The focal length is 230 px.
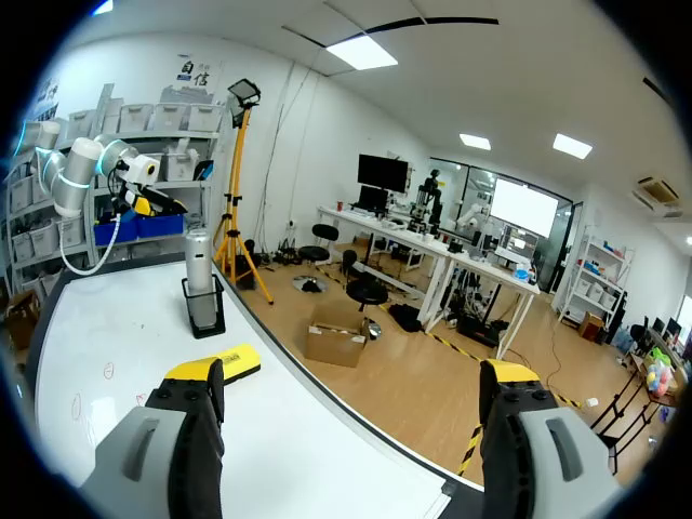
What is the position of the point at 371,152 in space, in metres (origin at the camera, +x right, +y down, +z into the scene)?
(0.349, -1.983, 3.705)

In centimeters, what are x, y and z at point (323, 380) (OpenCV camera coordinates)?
(-16.7, 68.8, 123.1)

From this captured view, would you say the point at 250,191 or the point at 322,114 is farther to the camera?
the point at 322,114

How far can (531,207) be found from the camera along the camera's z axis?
1432 millimetres

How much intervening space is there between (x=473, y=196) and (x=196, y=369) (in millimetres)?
5963

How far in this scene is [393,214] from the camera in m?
2.722

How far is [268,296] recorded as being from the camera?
1.863 m

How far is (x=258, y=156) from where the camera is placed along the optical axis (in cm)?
232.0

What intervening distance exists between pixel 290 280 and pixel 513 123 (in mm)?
3809

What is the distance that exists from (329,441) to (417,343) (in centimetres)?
165.7

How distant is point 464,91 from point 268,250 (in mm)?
3395

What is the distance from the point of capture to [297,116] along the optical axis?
8.015ft

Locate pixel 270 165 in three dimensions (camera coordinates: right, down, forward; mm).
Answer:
(-990, -1207, 2485)

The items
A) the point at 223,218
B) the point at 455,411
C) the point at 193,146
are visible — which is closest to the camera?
the point at 455,411

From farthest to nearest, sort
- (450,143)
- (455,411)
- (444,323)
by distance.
(450,143) > (444,323) > (455,411)

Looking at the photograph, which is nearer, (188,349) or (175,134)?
(188,349)

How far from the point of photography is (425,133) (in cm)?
428.8

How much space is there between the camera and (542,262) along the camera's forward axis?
13.216 ft

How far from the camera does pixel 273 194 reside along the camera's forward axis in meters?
2.661

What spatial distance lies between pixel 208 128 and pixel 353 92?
256.1cm

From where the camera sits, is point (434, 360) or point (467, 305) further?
point (467, 305)

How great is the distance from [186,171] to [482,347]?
2.987 meters

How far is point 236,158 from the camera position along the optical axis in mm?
1543
